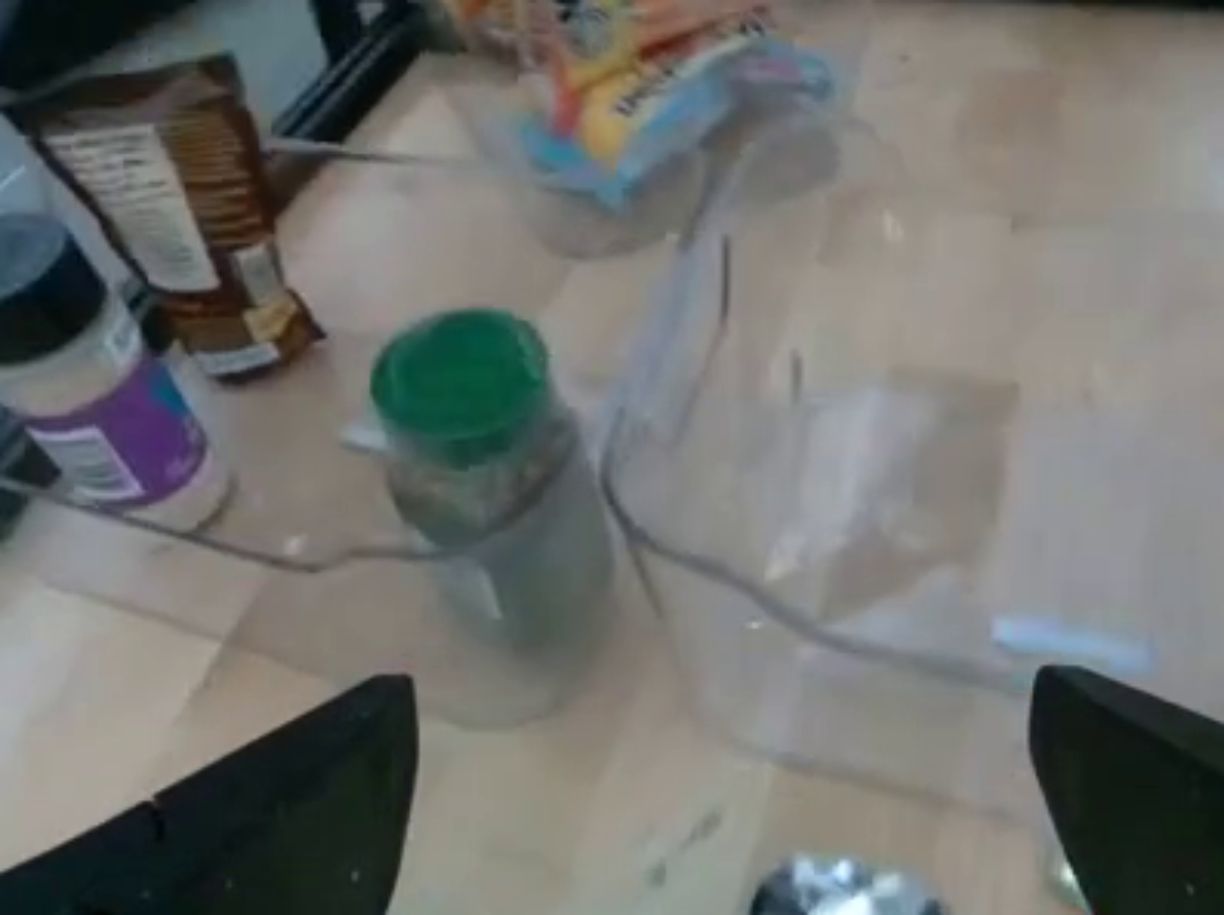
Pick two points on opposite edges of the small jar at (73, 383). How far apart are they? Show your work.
Real size ~ 4.5 cm
Endpoints: (22, 423), (139, 333)
Size in pixels = sqrt((139 - 22)**2 + (423 - 333)**2) = 148 px
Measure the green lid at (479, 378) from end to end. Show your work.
Real size ~ 4.2 cm
Endpoints: (387, 424), (545, 346)
Size in pixels = sqrt((545 - 387)**2 + (424 - 346)**2) = 176 px
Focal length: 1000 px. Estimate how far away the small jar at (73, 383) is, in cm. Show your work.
Depth = focal length * real size / size in pixels = 1000 * 4.5 / 148 = 30.4 cm
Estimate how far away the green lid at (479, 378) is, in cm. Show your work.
Depth = focal length * real size / size in pixels = 1000 * 4.2 / 176 = 23.9 cm
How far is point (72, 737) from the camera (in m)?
0.32
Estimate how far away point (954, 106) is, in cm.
47.2
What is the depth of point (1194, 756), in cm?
8.1
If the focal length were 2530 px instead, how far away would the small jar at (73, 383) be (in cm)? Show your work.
Depth = focal length * real size / size in pixels = 2530 * 4.5 / 148 = 76.9 cm
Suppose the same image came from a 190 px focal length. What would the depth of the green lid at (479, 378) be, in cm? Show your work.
Depth = focal length * real size / size in pixels = 190 * 4.2 / 176 = 4.5 cm
